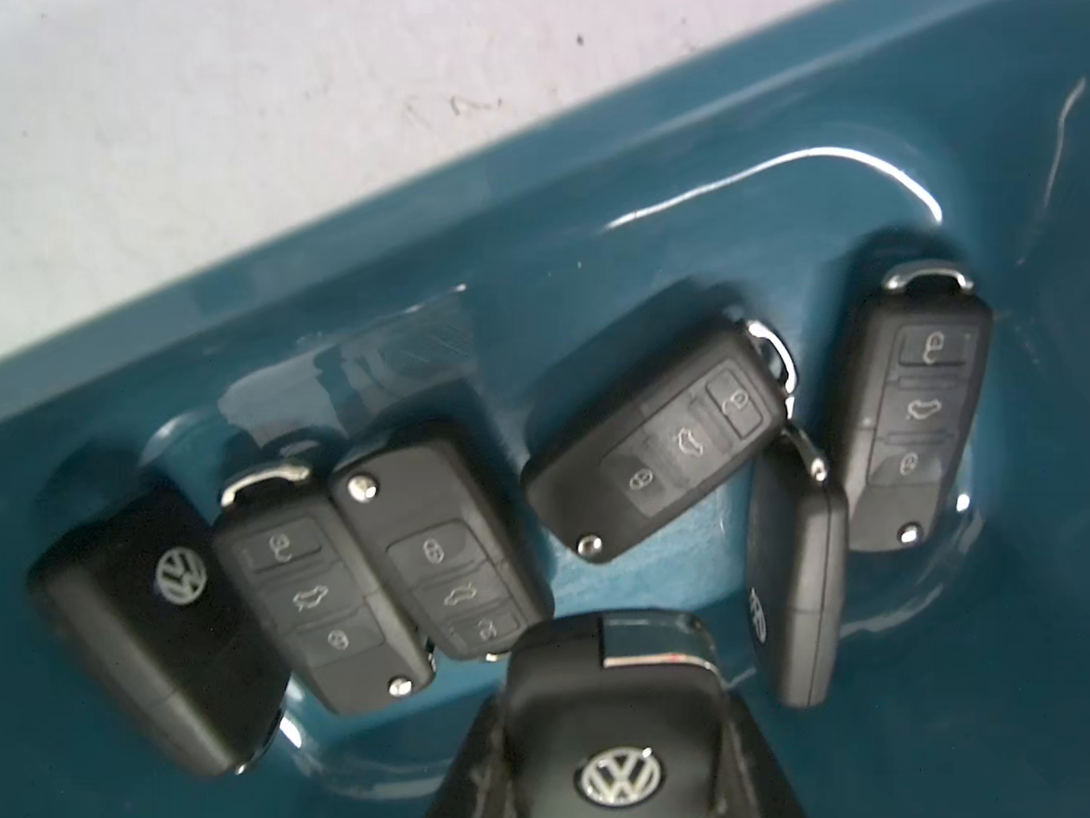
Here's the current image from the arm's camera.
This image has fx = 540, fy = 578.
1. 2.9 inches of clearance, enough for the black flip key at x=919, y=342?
Yep.
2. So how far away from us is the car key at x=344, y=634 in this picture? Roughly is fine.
5 inches.
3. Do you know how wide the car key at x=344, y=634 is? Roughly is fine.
1 inch.
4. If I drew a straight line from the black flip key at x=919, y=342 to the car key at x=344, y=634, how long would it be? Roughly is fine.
6 inches.
